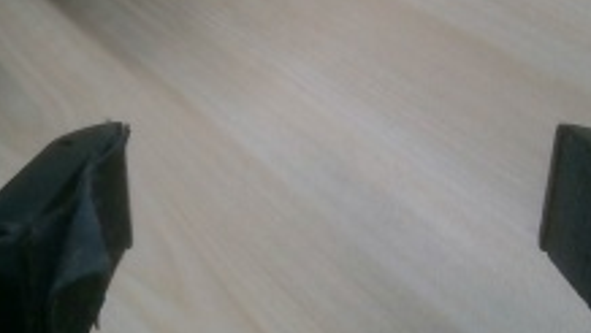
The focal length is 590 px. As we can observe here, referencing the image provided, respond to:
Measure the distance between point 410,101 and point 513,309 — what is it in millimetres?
71

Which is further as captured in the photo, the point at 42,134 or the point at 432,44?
the point at 42,134

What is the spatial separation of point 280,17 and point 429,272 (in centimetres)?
11.4

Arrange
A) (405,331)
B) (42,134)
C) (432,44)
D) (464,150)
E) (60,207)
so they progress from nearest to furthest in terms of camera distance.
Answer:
(60,207), (405,331), (464,150), (432,44), (42,134)

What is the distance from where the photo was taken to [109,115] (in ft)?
0.727

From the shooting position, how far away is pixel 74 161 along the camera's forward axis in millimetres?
84

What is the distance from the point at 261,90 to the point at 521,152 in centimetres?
8.9

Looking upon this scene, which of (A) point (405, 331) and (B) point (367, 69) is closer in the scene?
(A) point (405, 331)

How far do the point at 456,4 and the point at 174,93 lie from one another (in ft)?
0.354

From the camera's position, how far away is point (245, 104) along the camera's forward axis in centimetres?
20.8

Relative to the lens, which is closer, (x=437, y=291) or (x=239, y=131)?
(x=437, y=291)

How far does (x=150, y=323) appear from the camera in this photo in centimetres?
17.6

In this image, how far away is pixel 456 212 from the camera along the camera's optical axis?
170 mm

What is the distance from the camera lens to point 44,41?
25.3 centimetres

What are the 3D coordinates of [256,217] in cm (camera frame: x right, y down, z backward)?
(-1.2, 1.6, -18.4)

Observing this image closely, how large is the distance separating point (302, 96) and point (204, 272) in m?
0.068

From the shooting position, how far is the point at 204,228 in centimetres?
18.7

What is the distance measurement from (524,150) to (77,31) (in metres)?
0.188

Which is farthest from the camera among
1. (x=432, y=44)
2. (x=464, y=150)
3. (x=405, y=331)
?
(x=432, y=44)

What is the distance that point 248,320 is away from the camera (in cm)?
16.9

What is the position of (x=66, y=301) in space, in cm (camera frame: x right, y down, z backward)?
(-2.9, 1.7, -7.5)

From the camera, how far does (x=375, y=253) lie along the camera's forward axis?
6.68 inches

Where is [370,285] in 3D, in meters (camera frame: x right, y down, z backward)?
(0.020, 0.032, -0.165)
